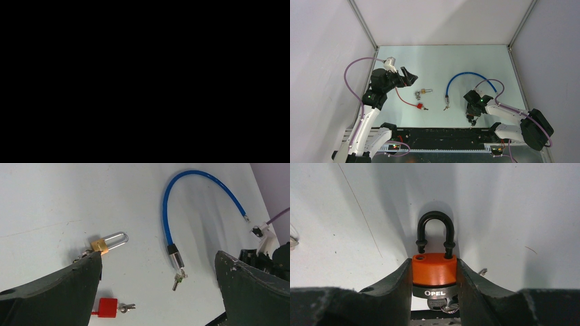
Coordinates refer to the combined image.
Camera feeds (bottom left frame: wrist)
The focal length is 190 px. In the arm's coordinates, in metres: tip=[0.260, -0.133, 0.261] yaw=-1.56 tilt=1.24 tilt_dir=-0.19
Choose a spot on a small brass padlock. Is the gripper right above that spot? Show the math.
Small brass padlock: at (99, 244)
Spot straight below the gripper: (88, 277)
Gap right in the image ≈ 0.011 m
Gap up in the image ≈ 0.062 m
Image right, in the arm's axes = (cos(yaw), sin(yaw)) = (cos(-1.56), sin(-1.56)) = (0.011, -1.000)
Image up, in the arm's axes = (-sin(yaw), cos(yaw)) = (1.000, 0.011)
Move = gap right * image right + gap up * image up = 0.011 * (0.011, -1.000) + 0.062 * (1.000, 0.011) = (0.062, -0.010) m
New position = tip + move = (0.260, -0.133) + (0.062, -0.010) = (0.322, -0.143) m
Distance to move = sqrt(0.062^2 + (-0.010)^2) = 0.063 m
Lined up (within 0.02 m)? 0.063 >= 0.02, so no
